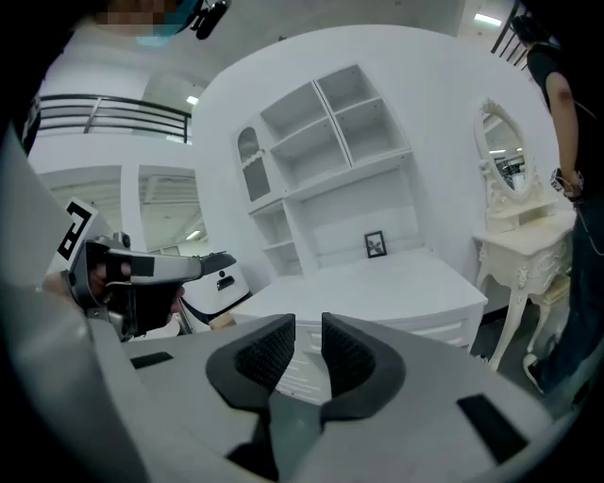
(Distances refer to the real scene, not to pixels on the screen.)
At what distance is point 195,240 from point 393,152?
282.26 inches

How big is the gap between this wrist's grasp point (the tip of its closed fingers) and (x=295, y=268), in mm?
1079

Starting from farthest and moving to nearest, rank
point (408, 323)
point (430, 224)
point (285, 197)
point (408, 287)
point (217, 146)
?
point (217, 146)
point (285, 197)
point (430, 224)
point (408, 287)
point (408, 323)

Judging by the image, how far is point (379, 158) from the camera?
1.864ft

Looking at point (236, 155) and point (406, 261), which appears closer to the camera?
point (406, 261)

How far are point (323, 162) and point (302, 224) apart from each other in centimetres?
46.6

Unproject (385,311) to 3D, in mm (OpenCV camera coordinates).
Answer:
(241, 205, 367)

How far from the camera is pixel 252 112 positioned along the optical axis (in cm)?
107.0

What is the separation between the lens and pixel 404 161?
62.6 cm

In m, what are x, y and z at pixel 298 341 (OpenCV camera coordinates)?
(-0.021, 0.385, 0.490)

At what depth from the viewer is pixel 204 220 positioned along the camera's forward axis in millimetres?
1698

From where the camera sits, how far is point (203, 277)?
93.0 centimetres

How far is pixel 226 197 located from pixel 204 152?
0.850 metres

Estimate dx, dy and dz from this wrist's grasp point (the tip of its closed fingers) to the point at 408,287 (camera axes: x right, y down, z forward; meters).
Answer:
(0.384, 0.109, 0.334)

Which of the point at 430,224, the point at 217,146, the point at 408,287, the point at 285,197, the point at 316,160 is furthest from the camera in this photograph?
the point at 217,146

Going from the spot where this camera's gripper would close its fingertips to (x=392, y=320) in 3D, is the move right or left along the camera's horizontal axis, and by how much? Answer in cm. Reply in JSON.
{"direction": "right", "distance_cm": 24.7}

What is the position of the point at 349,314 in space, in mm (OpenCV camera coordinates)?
(145, 229, 415)

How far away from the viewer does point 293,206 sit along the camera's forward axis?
92.5 cm

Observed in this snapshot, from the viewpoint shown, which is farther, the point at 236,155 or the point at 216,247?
the point at 216,247

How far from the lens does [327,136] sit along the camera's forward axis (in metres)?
0.800

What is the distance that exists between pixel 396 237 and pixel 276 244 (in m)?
0.774

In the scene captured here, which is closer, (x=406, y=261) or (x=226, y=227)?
(x=406, y=261)

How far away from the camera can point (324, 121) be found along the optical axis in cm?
64.9

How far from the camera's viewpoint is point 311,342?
477 millimetres

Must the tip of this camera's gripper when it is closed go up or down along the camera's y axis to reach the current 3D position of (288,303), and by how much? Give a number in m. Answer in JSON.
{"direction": "down", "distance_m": 0.228}

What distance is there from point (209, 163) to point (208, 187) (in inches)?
11.82

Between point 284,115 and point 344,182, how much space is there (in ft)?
2.305
